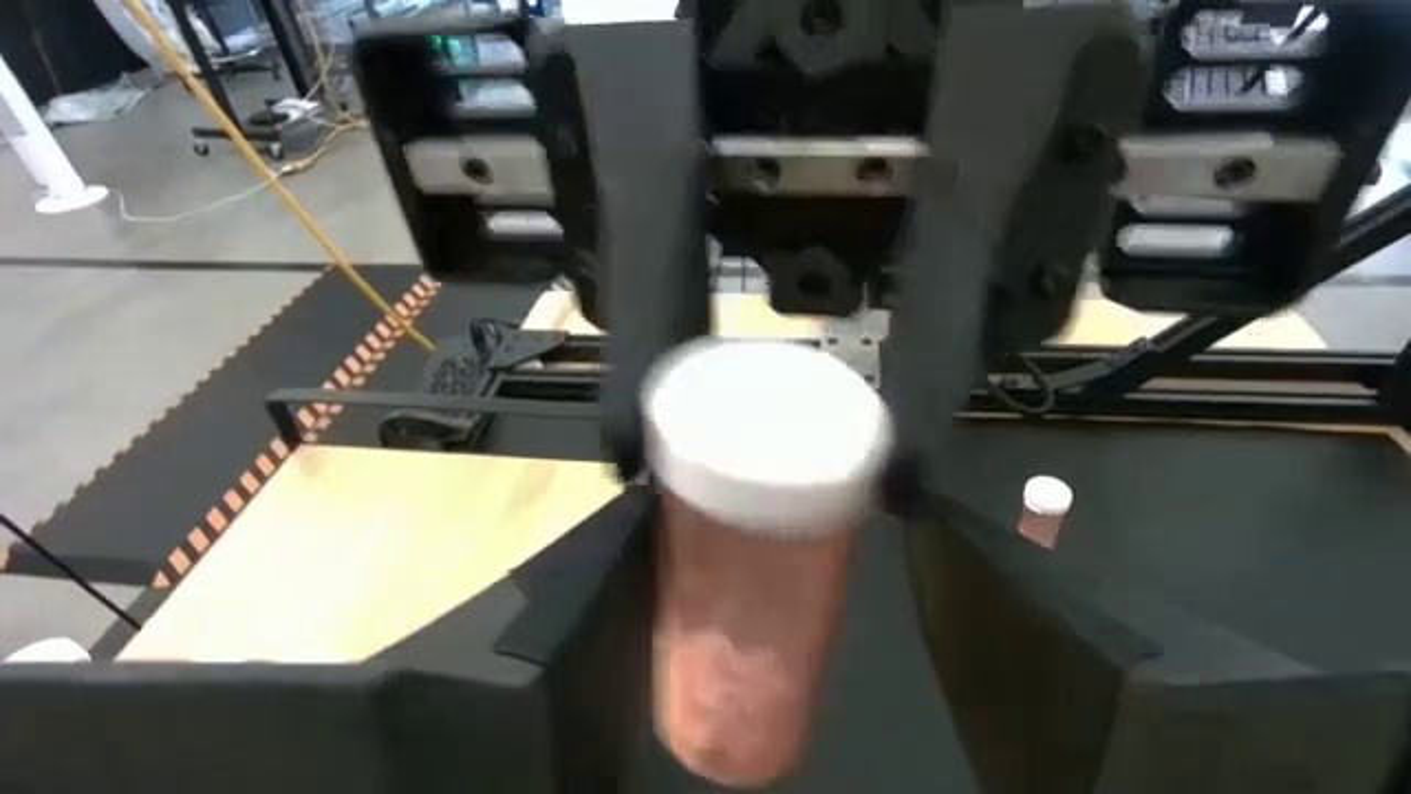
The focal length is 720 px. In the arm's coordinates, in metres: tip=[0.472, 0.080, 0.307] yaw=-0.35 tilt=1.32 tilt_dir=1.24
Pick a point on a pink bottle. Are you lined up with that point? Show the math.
Pink bottle: pixel (766, 417)
Where the gripper would land, going straight down: (777, 528)
Gap right in the image ≈ -0.001 m
Gap up in the image ≈ -0.008 m (as if seen from straight overhead; perspective puts the point's pixel above the landing spot)
Image right, in the arm's axes = (cos(yaw), sin(yaw)) = (cos(-0.35), sin(-0.35)) = (0.939, -0.343)
Image up, in the arm's axes = (-sin(yaw), cos(yaw)) = (0.343, 0.939)
Move = gap right · image right + gap up · image up = -0.001 · (0.939, -0.343) + (-0.008) · (0.343, 0.939) = (-0.004, -0.007) m
Target = tip + move = (0.472, 0.080) + (-0.004, -0.007) = (0.468, 0.073) m
Length of the move = √((-0.004)² + (-0.007)²) = 0.008 m
Lined up (within 0.02 m)? 0.008 < 0.02, so yes
